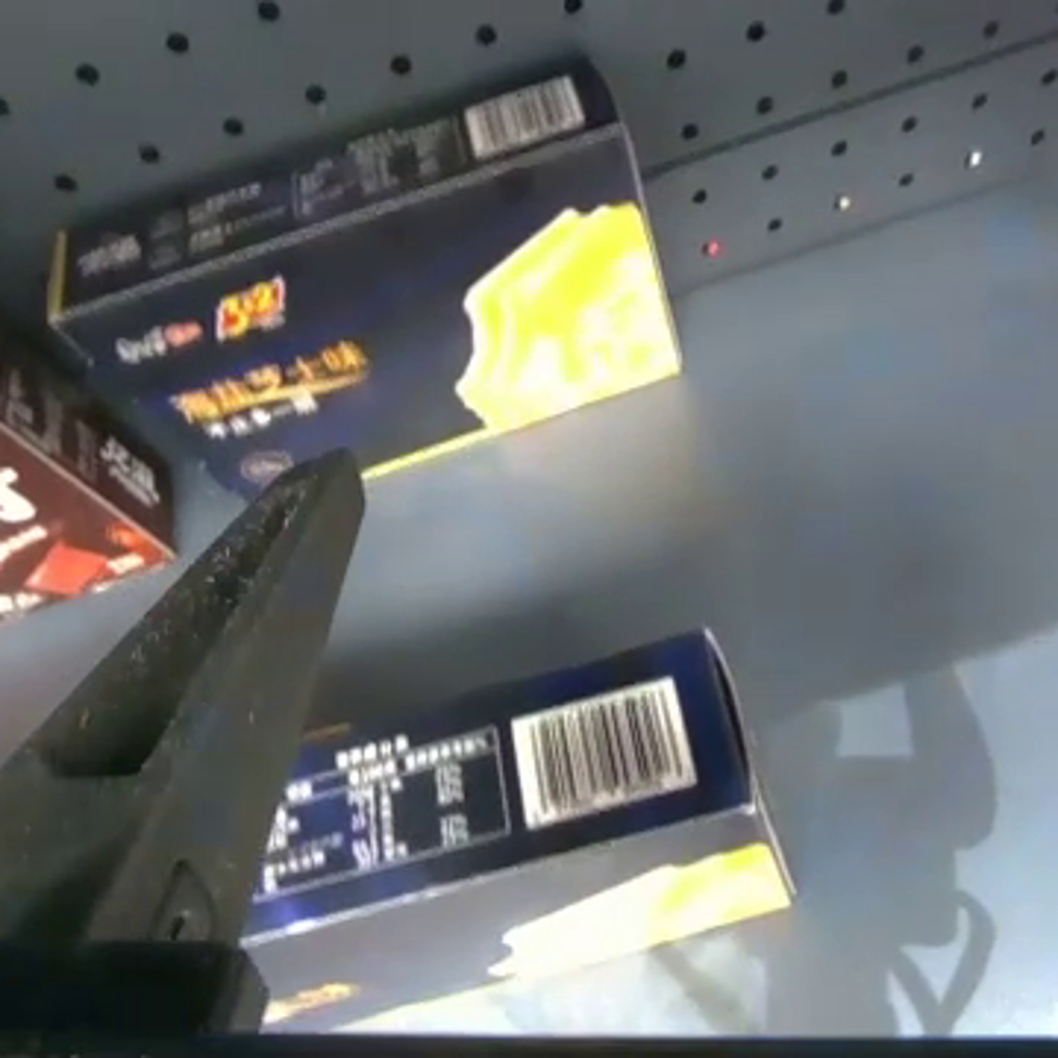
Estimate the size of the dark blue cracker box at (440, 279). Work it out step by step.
True span ≈ 16.1 cm
Edges: (101, 387), (642, 216)
Span in the image = √((642 - 101)² + (387 - 216)²) = 567 px
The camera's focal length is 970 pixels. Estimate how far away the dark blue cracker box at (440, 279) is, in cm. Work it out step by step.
Depth = focal length × true span / span in the image = 970 × 16.1 / 567 = 27.5 cm
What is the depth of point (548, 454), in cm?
32.9
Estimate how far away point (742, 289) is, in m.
0.351
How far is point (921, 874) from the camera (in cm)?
24.6
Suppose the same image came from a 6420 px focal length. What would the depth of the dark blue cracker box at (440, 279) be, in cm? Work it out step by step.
Depth = focal length × true span / span in the image = 6420 × 16.1 / 567 = 182.3 cm
